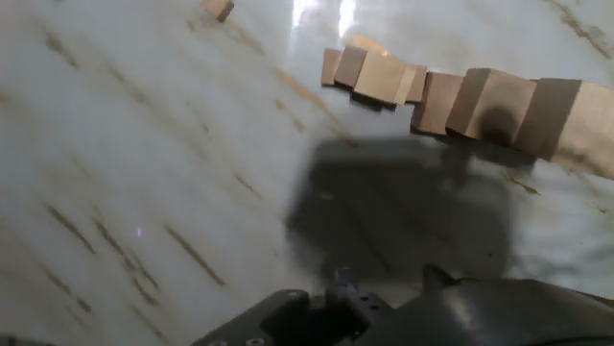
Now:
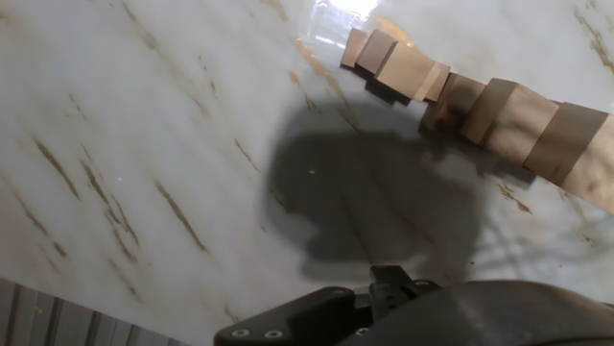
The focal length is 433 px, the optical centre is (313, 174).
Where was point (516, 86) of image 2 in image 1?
[490, 72]
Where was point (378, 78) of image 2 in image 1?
[355, 89]
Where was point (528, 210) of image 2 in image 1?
[536, 193]
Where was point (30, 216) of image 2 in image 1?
[53, 281]
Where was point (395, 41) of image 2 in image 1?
[365, 52]
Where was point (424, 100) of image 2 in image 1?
[407, 102]
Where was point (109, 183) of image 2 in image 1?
[123, 235]
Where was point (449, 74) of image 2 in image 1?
[427, 73]
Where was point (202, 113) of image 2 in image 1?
[199, 153]
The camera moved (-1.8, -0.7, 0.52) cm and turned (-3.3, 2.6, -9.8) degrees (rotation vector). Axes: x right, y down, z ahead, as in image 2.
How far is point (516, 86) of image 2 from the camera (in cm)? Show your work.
In image 1: (490, 72)
Lens distortion: small
Corrected for the turn = (490, 72) rotated by (3.3, -2.6, 9.8) degrees = (486, 78)
Disparity in x = 486 − 516 = -30 px
Pixels from centre = 486 − 313 = 173 px
Depth = (focal length × move right − pixels from centre × move ahead) ÷ disparity = (433 × (-1.8) − 173 × 0.52) ÷ (-30) = (-779.4 − 89.96) ÷ (-30) = -869.36 ÷ (-30) = 29.0 cm
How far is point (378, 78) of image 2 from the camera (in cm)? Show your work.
In image 1: (355, 89)
Lens distortion: small
Corrected for the turn = (355, 89) rotated by (3.3, -2.6, 9.8) degrees = (352, 70)
Disparity in x = 352 − 378 = -26 px
Pixels from centre = 352 − 313 = 39 px
Depth = (focal length × move right − pixels from centre × move ahead) ÷ disparity = (433 × (-1.8) − 39 × 0.52) ÷ (-26) = (-779.4 − 20.28) ÷ (-26) = -799.68 ÷ (-26) = 30.8 cm
